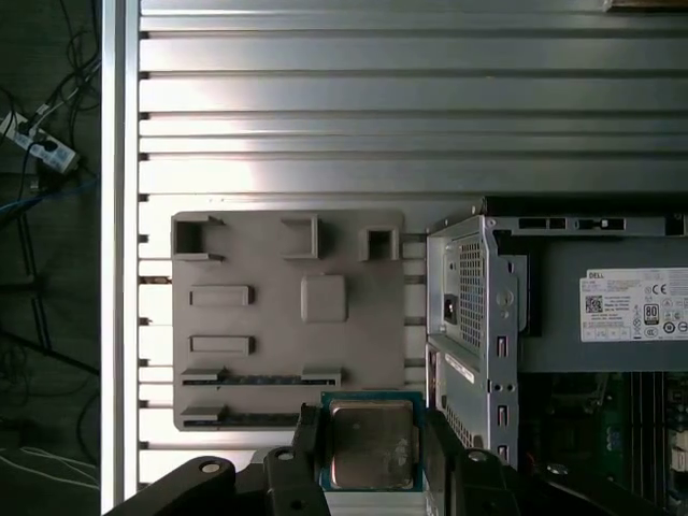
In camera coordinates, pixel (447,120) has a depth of 41.0 cm.
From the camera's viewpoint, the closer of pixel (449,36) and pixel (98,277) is pixel (449,36).
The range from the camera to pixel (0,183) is 120.1 cm.
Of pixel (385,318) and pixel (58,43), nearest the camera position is pixel (385,318).
